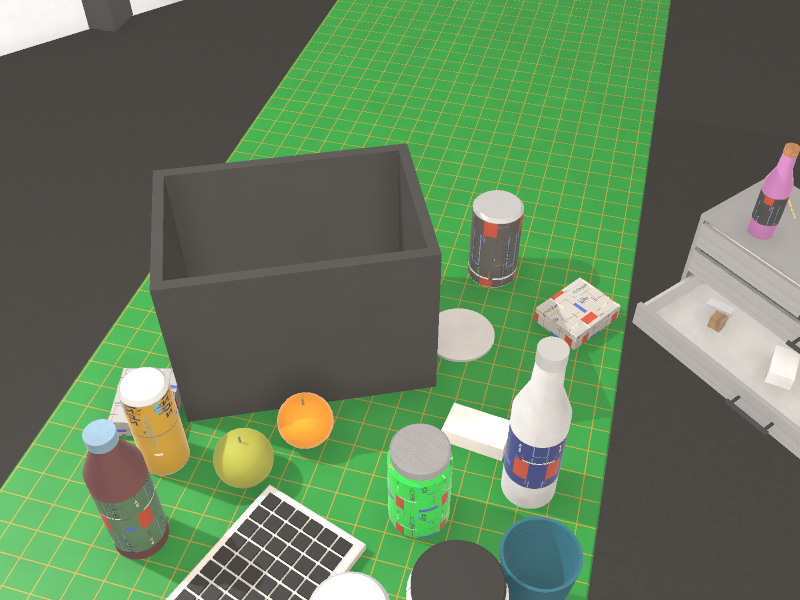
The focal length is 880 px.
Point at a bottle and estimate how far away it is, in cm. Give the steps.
Pixel: (538, 429)
Edges: (510, 418), (568, 426)
Size in the image = sqrt((568 - 510)^2 + (426 - 418)^2) = 59 px
True size ≈ 5.8 cm
Distance = focal length * true size / size in the image = 880 * 5.8 / 59 = 86.5 cm
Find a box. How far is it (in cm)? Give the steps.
Pixel: (477, 431)
Edges: (470, 450), (482, 412)
Size in the image = sqrt((482 - 470)^2 + (450 - 412)^2) = 40 px
True size ≈ 4.6 cm
Distance = focal length * true size / size in the image = 880 * 4.6 / 40 = 101.2 cm
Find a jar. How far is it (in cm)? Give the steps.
Pixel: (419, 480)
Edges: (388, 480), (451, 480)
Size in the image = 451 - 388 = 63 px
True size ≈ 6.2 cm
Distance = focal length * true size / size in the image = 880 * 6.2 / 63 = 86.6 cm
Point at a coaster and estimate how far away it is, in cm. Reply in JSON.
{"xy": [464, 335], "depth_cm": 113.1}
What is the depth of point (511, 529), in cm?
81.5
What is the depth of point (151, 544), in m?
0.909
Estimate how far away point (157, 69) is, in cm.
325.2
